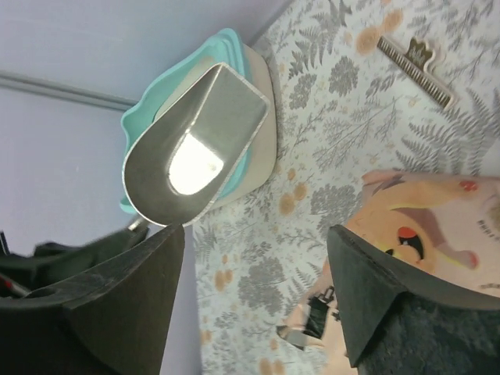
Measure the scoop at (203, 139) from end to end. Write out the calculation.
Actual size ≈ 13.7 cm
Endpoints: (138, 212), (252, 85)
Size in pixels = sqrt((252 - 138)^2 + (212 - 85)^2) = 171 px
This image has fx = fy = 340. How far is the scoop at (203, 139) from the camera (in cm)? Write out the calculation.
Distance from the camera = focal length * actual size / size in pixels = 340 * 13.7 / 171 = 27.2 cm
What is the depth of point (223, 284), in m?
0.754
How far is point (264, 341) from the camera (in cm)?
62.0
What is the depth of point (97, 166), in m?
0.841
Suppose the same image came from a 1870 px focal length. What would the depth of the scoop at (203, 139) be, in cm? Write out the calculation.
Distance from the camera = focal length * actual size / size in pixels = 1870 * 13.7 / 171 = 149.8 cm
